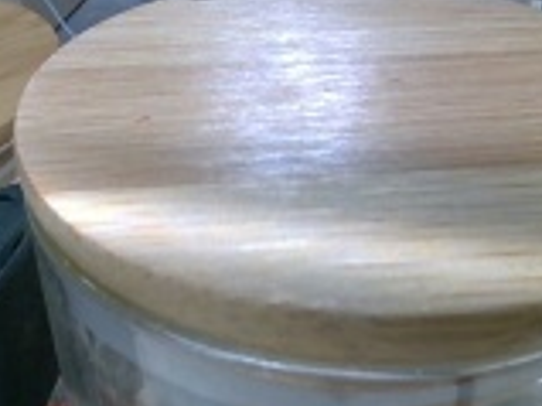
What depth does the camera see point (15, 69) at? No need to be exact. Around 5 inches.
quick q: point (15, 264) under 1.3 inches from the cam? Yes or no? No.
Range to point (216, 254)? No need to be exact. Around 2 inches.
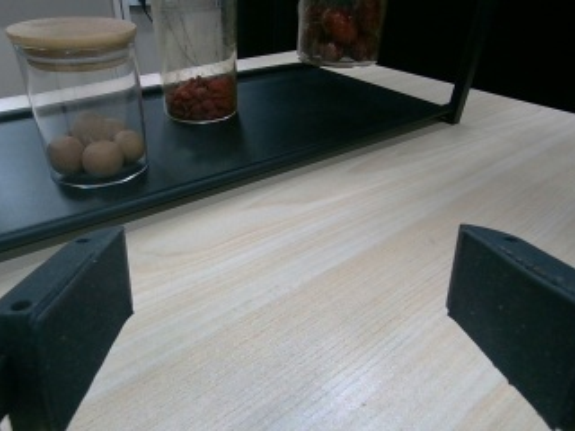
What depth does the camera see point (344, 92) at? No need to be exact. Around 16 inches.
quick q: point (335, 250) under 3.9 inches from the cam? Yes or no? No.
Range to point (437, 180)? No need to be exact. Around 11 inches.
